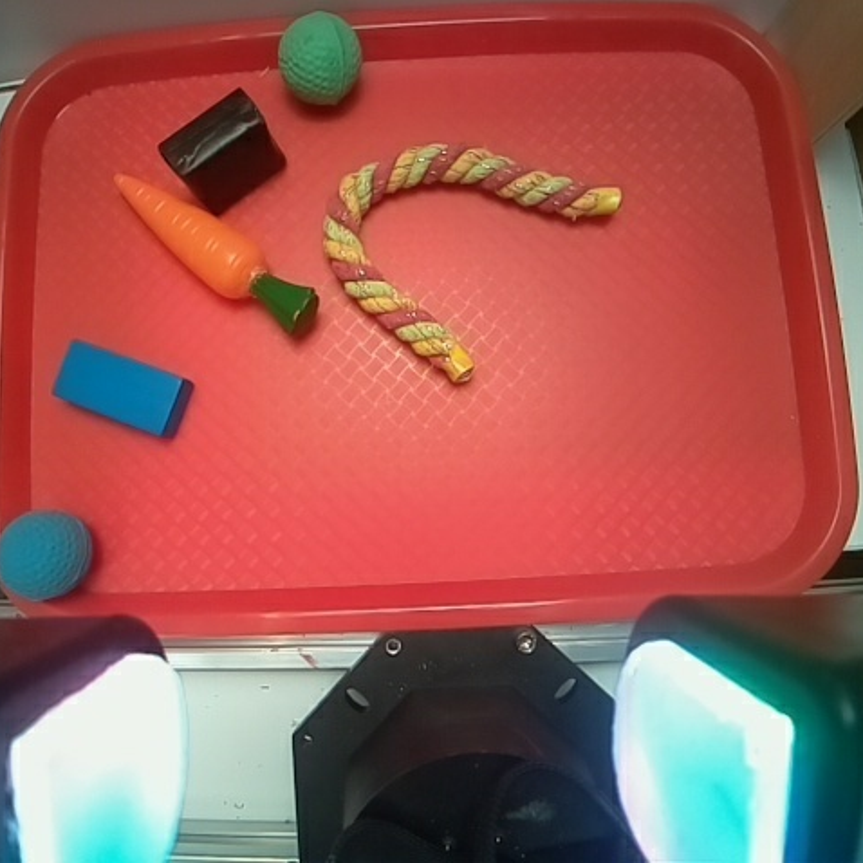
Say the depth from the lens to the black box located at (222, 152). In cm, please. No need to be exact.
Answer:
27 centimeters
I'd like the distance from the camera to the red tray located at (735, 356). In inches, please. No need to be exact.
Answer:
11 inches
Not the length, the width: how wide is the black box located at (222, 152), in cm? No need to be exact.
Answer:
5 centimeters
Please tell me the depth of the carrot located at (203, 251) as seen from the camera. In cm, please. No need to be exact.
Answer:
28 centimeters
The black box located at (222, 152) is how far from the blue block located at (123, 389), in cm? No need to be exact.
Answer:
12 centimeters
